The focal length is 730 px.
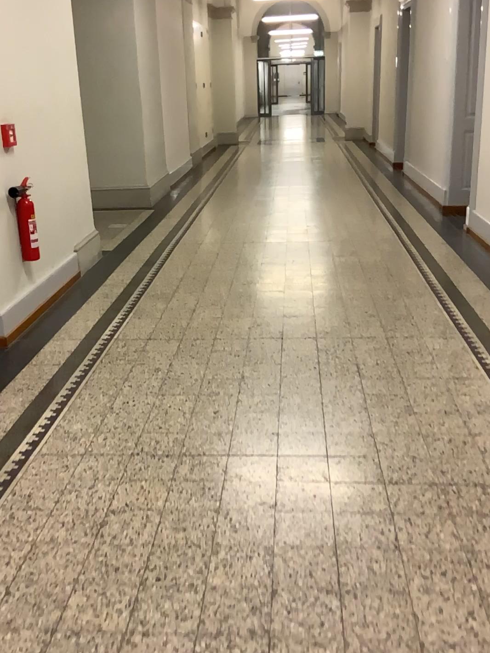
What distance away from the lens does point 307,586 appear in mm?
2221

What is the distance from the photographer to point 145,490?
2.77m

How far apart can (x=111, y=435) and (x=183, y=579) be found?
41.6 inches

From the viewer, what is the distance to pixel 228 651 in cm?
198

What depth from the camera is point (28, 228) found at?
15.2 feet

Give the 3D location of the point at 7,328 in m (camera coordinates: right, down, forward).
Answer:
(-1.45, 0.01, 4.46)

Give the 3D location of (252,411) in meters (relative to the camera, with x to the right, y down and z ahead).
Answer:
(0.03, 0.39, 3.40)

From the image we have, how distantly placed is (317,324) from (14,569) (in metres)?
2.59

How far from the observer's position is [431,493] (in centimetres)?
268

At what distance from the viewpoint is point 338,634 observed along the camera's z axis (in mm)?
2034

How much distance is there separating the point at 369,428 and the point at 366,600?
1.11 metres

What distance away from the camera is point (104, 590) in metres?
2.23

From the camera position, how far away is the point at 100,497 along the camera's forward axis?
8.96 ft

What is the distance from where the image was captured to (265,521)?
255cm

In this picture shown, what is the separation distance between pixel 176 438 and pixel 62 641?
1.21m

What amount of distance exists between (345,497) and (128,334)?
2.12m

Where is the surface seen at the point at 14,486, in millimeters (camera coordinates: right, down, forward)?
(-880, 612, 2803)
